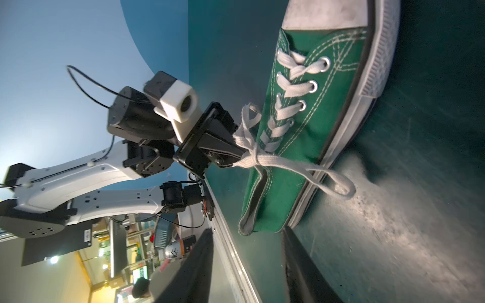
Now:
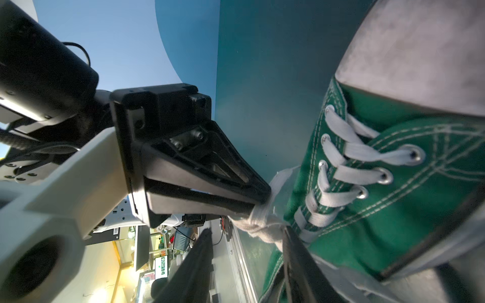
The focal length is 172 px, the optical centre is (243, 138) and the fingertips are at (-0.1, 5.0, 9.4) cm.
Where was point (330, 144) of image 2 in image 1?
[281, 76]
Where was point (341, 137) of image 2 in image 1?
[287, 67]
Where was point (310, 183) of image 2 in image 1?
[271, 111]
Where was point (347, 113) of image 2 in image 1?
[289, 49]
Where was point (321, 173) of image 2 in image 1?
[277, 99]
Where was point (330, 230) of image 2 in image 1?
[287, 146]
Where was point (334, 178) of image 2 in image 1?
[284, 98]
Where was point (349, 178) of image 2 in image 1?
[293, 93]
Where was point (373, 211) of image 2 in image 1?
[310, 116]
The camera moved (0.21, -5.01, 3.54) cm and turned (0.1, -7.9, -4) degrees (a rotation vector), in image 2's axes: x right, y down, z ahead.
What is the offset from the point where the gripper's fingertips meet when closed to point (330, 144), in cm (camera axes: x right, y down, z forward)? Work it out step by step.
Match in image 1: (281, 76)
Lens distortion: small, but non-square pixels can throw off triangulation
Estimated depth ≈ 10.6 cm
Right of the camera = (x - centre x) * depth / focal length = (330 - 243) * 10.6 / 172 = 5.4 cm
Down from the camera = (y - centre y) * depth / focal length = (144 - 138) * 10.6 / 172 = 0.4 cm
From the fingertips = (right, down, depth) - fingertips = (5.4, 0.4, 10.6) - (-0.1, 5.0, 9.4) = (5.5, -4.6, 1.2) cm
Between the fingers? no
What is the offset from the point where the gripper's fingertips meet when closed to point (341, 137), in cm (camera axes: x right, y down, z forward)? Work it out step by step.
Match in image 1: (287, 67)
Lens distortion: small, but non-square pixels can throw off triangulation
Estimated depth ≈ 9.7 cm
Right of the camera = (x - centre x) * depth / focal length = (341 - 243) * 9.7 / 172 = 5.5 cm
Down from the camera = (y - centre y) * depth / focal length = (137 - 138) * 9.7 / 172 = -0.1 cm
From the fingertips = (right, down, depth) - fingertips = (5.5, -0.1, 9.7) - (-0.1, 5.0, 9.4) = (5.6, -5.1, 0.3) cm
Between the fingers? no
